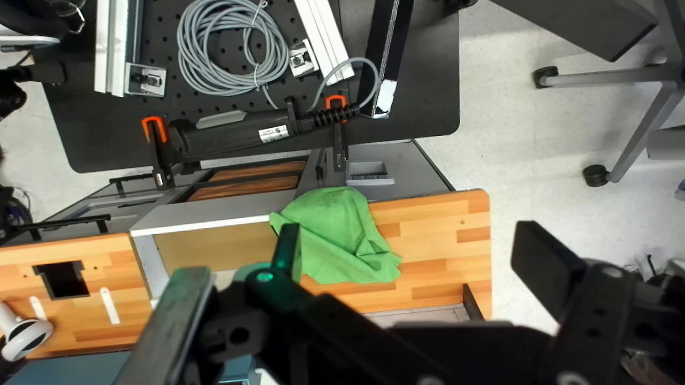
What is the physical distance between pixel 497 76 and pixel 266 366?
1270mm

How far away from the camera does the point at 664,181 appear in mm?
1286

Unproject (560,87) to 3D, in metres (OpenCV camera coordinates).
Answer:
(0.643, -0.314, 1.165)

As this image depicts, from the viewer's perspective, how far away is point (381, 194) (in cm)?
79.0

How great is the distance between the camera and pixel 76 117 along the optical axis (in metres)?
0.60

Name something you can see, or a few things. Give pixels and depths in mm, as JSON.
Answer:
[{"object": "teal planter", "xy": [74, 369], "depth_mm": 836}, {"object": "chair", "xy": [604, 78], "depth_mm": 1037}, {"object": "black table", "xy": [423, 107], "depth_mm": 565}, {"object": "pale floor", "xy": [509, 139], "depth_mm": 1267}, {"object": "dark cutout", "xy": [62, 285], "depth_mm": 886}, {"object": "drawer", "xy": [212, 213], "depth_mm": 854}]

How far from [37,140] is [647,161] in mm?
2054

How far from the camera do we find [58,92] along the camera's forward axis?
58.7cm

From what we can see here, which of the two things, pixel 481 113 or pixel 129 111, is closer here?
pixel 129 111

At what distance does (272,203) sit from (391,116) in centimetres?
39.2

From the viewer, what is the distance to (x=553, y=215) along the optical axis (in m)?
1.35

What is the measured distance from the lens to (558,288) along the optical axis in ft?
0.42

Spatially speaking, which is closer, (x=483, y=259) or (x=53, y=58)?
(x=53, y=58)

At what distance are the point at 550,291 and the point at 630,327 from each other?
0.03 m

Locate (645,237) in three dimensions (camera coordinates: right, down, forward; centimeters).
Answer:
(104.3, 15.2, 135.6)

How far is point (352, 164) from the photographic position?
1.01 m

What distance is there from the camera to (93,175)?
1.40m

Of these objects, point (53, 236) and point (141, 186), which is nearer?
point (53, 236)
